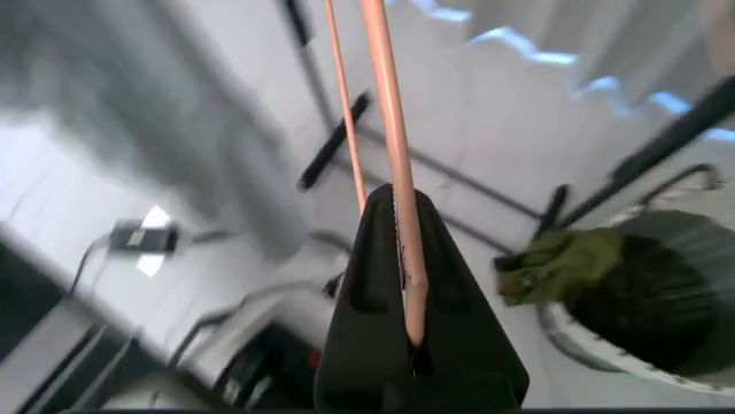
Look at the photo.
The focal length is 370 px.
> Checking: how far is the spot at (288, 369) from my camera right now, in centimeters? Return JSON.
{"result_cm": 83.5}
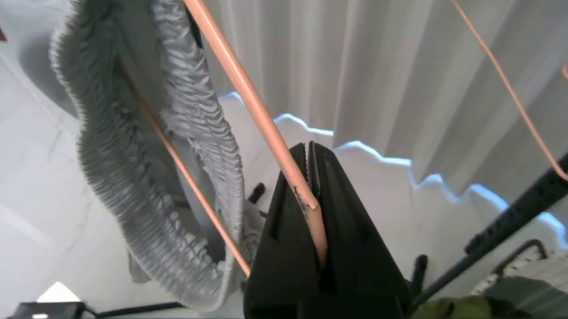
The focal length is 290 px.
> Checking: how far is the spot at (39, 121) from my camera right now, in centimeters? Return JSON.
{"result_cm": 163.9}
